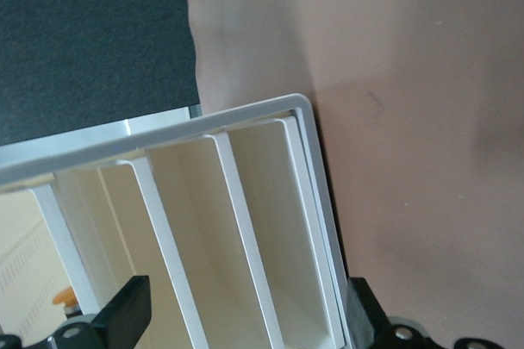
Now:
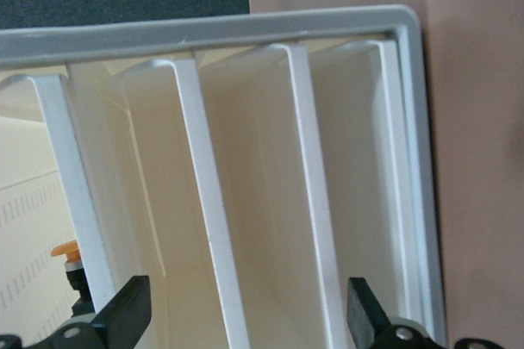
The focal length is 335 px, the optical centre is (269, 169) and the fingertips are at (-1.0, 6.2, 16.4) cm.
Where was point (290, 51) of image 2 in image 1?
[215, 139]
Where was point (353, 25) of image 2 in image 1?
[260, 114]
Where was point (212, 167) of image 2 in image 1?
[165, 223]
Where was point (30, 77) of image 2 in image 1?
[29, 189]
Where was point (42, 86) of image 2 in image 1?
[39, 194]
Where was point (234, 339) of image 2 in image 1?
[196, 342]
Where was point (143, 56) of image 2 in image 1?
[109, 160]
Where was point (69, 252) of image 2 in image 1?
[67, 300]
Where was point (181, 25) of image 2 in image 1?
[133, 139]
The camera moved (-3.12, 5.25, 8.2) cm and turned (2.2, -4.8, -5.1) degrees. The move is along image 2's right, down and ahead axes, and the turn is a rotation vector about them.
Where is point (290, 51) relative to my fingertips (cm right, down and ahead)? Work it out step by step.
In image 1: (215, 139)
Lens distortion: small
With the camera's turn undone = (215, 139) rotated by (-2.2, 4.8, 5.1) degrees = (246, 149)
Disparity in y = 149 - 51 = 98 px
Pixels from centre = 149 - 169 = -20 px
Depth = (focal length * move down - pixels from centre * move ahead) / disparity = (335 * 5.25 - (-20) * 8.2) / 98 = (1758.75 - (-164)) / 98 = 1922.75 / 98 = 19.6 cm
Right of the camera = (x - centre x) * depth / focal length = (290 - 269) * 19.6 / 335 = 1.2 cm
Down from the camera = (y - centre y) * depth / focal length = (51 - 169) * 19.6 / 335 = -6.9 cm
Offset = (right, down, depth) - fingertips = (1.2, -6.9, 19.6) - (-1.0, 6.2, 16.4) = (2.2, -13.1, 3.2) cm
Between the fingers? no
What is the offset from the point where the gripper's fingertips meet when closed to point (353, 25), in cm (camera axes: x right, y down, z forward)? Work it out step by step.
In image 1: (260, 114)
Lens distortion: small
With the camera's turn undone = (260, 114) rotated by (-2.2, 4.8, 5.1) degrees = (292, 128)
Disparity in y = 128 - 25 = 103 px
Pixels from centre = 128 - 169 = -41 px
Depth = (focal length * move down - pixels from centre * move ahead) / disparity = (335 * 5.25 - (-41) * 8.2) / 103 = (1758.75 - (-336.2)) / 103 = 2094.95 / 103 = 20.3 cm
Right of the camera = (x - centre x) * depth / focal length = (353 - 269) * 20.3 / 335 = 5.1 cm
Down from the camera = (y - centre y) * depth / focal length = (25 - 169) * 20.3 / 335 = -8.7 cm
Offset = (right, down, depth) - fingertips = (5.1, -8.7, 20.3) - (-1.0, 6.2, 16.4) = (6.1, -14.9, 3.9) cm
Between the fingers? no
